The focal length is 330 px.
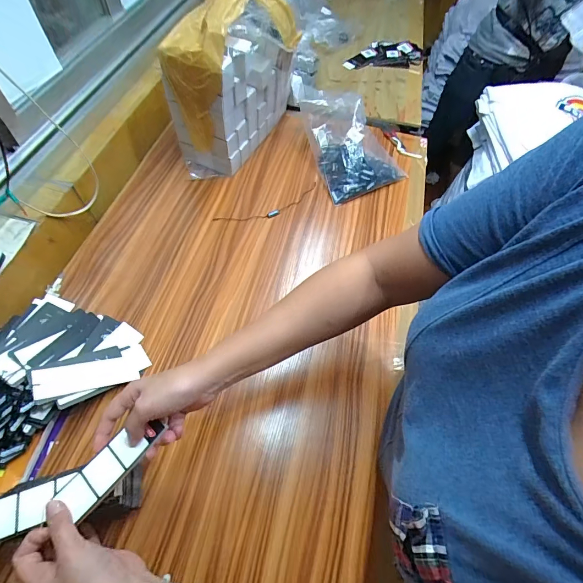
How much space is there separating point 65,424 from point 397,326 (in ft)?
1.65

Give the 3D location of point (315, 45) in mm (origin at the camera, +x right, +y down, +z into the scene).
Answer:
(61, -631, 847)

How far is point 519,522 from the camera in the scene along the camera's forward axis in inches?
6.28

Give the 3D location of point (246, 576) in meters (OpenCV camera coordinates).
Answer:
(-0.052, 0.331, 0.383)

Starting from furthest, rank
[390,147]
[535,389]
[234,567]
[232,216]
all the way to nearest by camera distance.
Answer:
[390,147] > [232,216] > [234,567] > [535,389]

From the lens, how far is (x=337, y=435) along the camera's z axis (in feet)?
1.55

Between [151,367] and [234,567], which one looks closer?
[234,567]

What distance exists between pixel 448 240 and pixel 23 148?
63.8 centimetres

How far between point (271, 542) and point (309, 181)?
0.64 metres

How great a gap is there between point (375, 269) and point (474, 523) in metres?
0.22

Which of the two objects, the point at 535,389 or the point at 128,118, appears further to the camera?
the point at 128,118

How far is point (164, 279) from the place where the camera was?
59.0 cm

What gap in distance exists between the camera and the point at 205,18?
51.3 centimetres

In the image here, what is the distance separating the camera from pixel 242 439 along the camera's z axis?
0.47 metres

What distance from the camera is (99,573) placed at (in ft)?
0.93

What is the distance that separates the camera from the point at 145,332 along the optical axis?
0.52 m

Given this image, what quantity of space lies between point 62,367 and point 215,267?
274 mm

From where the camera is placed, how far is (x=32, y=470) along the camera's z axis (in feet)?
1.37

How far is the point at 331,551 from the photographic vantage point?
1.313 feet

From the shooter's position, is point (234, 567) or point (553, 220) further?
point (234, 567)

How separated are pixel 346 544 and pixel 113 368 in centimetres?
38.1

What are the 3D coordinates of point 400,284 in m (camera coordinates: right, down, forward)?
(0.113, -0.007, 0.341)

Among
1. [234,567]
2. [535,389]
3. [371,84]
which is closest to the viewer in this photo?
[535,389]
